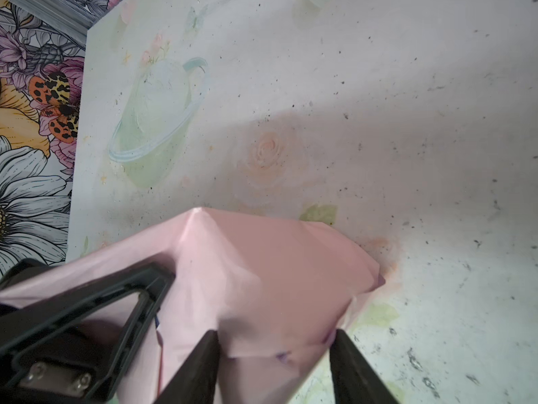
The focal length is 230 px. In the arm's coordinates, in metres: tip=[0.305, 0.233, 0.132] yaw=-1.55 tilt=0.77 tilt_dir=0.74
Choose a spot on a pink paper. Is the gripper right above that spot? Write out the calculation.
Pink paper: at (239, 290)
Spot straight below the gripper: (272, 343)
Error right in the picture ≈ -0.009 m
Error up in the picture ≈ 0.021 m
Picture right, in the arm's axes = (cos(yaw), sin(yaw)) = (cos(-1.55), sin(-1.55)) = (0.021, -1.000)
Picture up, in the arm's axes = (-sin(yaw), cos(yaw)) = (1.000, 0.021)
Move = error right × picture right + error up × picture up = -0.009 × (0.021, -1.000) + 0.021 × (1.000, 0.021) = (0.021, 0.009) m
Goal = tip + move = (0.305, 0.233) + (0.021, 0.009) = (0.326, 0.242) m
Distance to move = √(0.021² + 0.009²) = 0.023 m
Lined up (within 0.02 m)? 0.023 ≥ 0.02, so no
